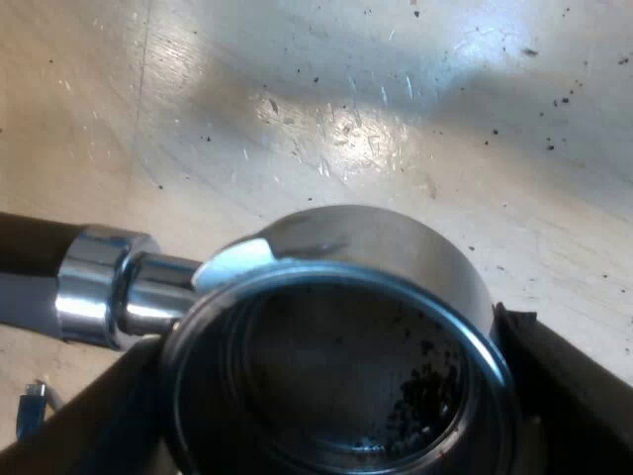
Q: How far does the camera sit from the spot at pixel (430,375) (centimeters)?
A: 12.3 centimeters
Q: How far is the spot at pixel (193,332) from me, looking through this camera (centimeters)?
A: 9.9 centimeters
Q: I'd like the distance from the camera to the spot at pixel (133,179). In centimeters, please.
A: 27.5 centimeters
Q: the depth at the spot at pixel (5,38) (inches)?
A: 10.7 inches
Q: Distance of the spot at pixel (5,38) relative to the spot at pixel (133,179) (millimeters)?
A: 84 millimeters
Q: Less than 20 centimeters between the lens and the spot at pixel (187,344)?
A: Yes
